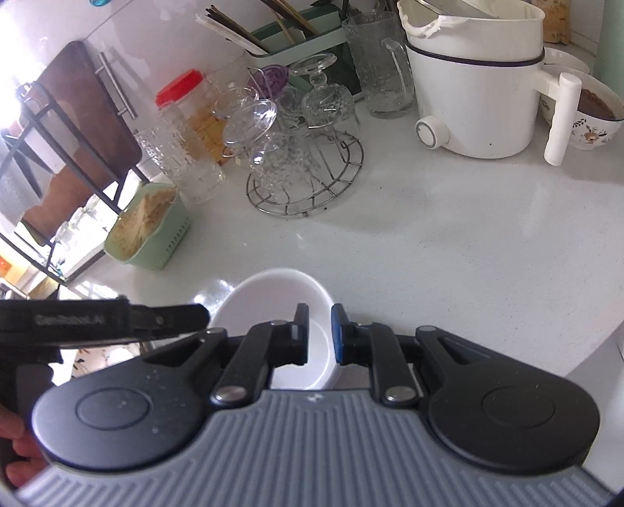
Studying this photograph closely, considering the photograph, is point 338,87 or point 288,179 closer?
point 288,179

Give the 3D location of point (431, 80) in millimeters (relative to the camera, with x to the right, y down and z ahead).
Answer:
(124, -170, 258)

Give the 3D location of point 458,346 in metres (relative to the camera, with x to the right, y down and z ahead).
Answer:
(0.043, 0.032, 0.075)

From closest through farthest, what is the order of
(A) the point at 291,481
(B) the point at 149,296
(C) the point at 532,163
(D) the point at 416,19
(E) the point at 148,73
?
(A) the point at 291,481 < (D) the point at 416,19 < (C) the point at 532,163 < (B) the point at 149,296 < (E) the point at 148,73

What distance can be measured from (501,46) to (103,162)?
603mm

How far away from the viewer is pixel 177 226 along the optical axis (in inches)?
14.59

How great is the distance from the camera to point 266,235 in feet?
1.127

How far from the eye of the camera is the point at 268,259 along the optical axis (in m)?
0.321

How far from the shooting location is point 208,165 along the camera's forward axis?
413 millimetres

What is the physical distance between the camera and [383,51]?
12.18 inches

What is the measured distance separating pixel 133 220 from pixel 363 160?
0.326 m

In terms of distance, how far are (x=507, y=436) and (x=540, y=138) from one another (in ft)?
1.329

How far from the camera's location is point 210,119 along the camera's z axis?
42.4 centimetres

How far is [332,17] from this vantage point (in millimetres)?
371

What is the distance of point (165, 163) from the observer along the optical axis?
387 millimetres

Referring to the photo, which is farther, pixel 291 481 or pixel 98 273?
pixel 98 273

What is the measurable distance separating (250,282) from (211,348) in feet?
0.419

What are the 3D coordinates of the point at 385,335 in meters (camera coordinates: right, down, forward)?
(0.022, 0.031, 0.087)

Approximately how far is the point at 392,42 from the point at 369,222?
233 millimetres

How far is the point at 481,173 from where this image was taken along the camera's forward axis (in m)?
0.290

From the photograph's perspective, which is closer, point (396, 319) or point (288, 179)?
point (396, 319)

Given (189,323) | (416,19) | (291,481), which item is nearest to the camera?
(291,481)

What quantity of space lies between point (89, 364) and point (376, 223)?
0.420m
